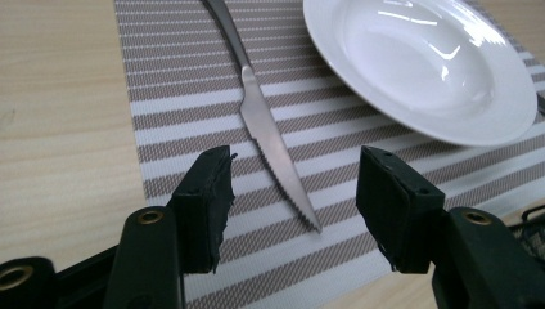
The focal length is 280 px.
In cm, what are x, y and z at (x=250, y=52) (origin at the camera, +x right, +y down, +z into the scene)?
(-1.9, -8.4, 22.9)

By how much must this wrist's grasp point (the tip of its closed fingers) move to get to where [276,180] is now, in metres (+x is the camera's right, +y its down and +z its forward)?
(-0.007, 0.009, 0.066)

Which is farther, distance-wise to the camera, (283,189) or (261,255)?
(283,189)

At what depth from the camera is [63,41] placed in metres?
0.191

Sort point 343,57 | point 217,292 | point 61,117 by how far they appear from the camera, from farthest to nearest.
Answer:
point 343,57, point 61,117, point 217,292

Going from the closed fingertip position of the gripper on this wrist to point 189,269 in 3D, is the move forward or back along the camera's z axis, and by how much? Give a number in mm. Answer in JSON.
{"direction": "back", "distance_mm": 37}

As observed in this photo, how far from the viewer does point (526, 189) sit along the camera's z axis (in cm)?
23.1

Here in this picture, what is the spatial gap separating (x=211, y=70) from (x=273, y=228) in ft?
0.411

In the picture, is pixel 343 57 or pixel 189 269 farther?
pixel 343 57

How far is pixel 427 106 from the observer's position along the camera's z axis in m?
0.239

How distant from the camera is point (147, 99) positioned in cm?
18.4

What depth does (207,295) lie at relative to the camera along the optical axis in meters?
0.139

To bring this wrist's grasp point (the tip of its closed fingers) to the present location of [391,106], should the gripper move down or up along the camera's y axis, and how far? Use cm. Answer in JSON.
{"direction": "up", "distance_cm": 4.1}

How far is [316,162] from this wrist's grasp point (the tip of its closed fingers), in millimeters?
82

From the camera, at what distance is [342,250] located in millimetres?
167

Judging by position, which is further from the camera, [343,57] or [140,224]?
[343,57]

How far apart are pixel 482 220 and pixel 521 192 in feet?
0.734

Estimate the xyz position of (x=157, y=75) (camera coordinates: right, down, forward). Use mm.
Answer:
(-81, -56, 196)

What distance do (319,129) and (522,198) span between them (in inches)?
7.01

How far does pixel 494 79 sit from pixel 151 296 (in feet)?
1.029

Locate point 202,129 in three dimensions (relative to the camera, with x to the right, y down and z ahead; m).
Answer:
(-0.046, -0.017, 0.183)

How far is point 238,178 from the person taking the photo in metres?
0.173

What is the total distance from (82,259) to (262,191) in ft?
0.322

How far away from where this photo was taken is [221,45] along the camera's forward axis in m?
0.225

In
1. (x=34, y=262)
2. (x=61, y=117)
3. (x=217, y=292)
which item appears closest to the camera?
(x=34, y=262)

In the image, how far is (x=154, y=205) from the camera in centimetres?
15.4

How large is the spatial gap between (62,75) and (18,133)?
0.046 metres
